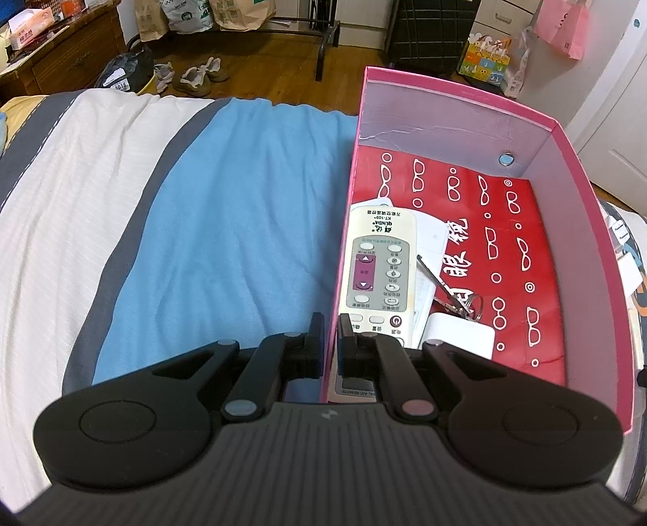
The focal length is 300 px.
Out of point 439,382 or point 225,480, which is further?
point 439,382

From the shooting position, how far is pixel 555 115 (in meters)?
0.955

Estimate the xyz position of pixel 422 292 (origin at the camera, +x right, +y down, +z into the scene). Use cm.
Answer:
(6.7, 3.0, 20.7)

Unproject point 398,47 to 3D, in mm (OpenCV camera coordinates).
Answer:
(309, -894, 1102)

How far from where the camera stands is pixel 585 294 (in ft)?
0.582

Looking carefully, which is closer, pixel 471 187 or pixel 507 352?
pixel 507 352

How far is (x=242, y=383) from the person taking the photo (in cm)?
6.9

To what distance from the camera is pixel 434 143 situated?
283 millimetres

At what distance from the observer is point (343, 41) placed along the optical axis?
49.95 inches

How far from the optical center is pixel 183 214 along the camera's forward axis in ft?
0.876

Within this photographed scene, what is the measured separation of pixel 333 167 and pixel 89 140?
1.139 feet

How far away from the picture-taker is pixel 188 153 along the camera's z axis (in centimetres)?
30.4

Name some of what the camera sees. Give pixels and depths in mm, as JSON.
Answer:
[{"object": "white block", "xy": [461, 334], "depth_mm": 178}, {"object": "red printed sheet", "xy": [522, 259], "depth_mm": 241}]

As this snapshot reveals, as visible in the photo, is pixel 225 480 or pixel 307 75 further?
pixel 307 75

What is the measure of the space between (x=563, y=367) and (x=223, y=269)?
30.4 cm

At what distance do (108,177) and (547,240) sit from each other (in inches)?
18.94

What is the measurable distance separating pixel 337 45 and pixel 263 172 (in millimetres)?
1368

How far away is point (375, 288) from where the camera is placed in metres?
0.203
